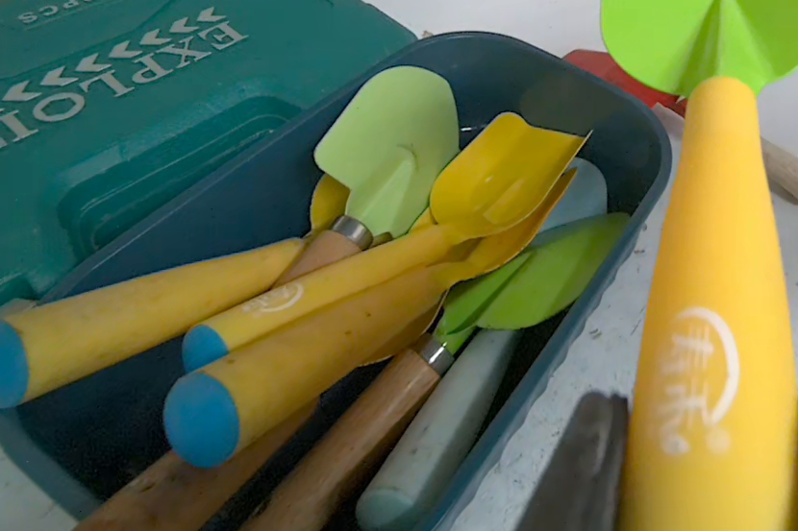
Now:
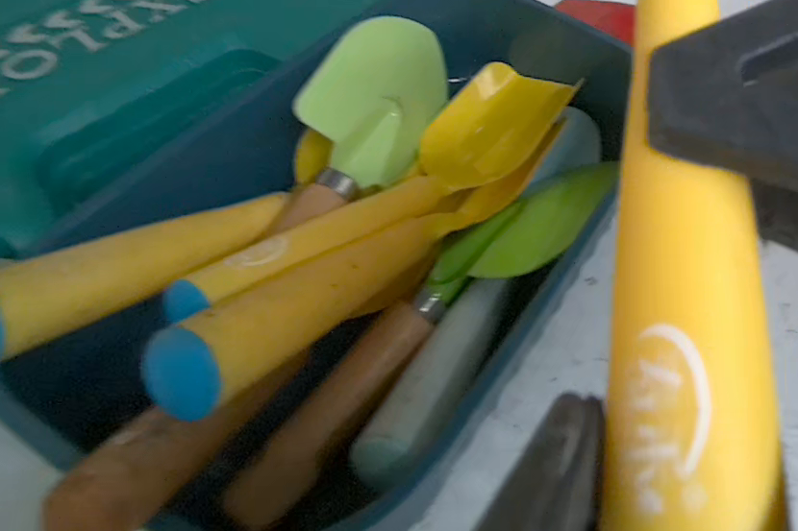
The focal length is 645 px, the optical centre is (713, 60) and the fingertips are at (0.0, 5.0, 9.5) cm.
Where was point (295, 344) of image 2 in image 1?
[308, 392]
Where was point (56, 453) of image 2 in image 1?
[68, 499]
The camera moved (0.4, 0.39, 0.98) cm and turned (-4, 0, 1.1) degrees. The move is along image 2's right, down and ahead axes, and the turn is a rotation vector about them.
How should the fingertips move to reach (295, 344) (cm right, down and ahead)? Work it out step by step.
Same point in image 1: (308, 392)
Lens distortion: small
Without the rotation = (308, 392) rotated by (4, 0, -1.1) degrees = (327, 344)
Shift in x = 327 − 295 = 32 px
Pixels from centre = 327 − 713 = -386 px
Depth = (focal length × move right − pixels from centre × move ahead) / shift = (645 × 0.4 − (-386) × 0.98) / 32 = (258 − (-378.28)) / 32 = 636.28 / 32 = 19.9 cm
Right of the camera ≈ -12.9 cm
Down from the camera ≈ 8.3 cm
From the fingertips = (right, down, depth) − fingertips = (-12.9, 8.3, 19.9) − (0.0, 5.0, 9.5) = (-12.9, 3.3, 10.4) cm
Is that point where the fingertips would close? no
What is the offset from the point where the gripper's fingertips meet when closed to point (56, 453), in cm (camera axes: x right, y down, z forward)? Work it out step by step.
Same point in image 1: (68, 499)
Lens distortion: small
Without the rotation = (68, 499) rotated by (4, 0, -1.1) degrees = (104, 448)
Shift in x = 104 − 56 = 48 px
Pixels from centre = 104 − 713 = -609 px
Depth = (focal length × move right − pixels from centre × move ahead) / shift = (645 × 0.4 − (-609) × 0.98) / 48 = (258 − (-596.82)) / 48 = 854.82 / 48 = 17.8 cm
Right of the camera ≈ -18.2 cm
Down from the camera ≈ 10.2 cm
From the fingertips = (right, down, depth) − fingertips = (-18.2, 10.2, 17.8) − (0.0, 5.0, 9.5) = (-18.2, 5.2, 8.3) cm
Is that point where the fingertips would close? no
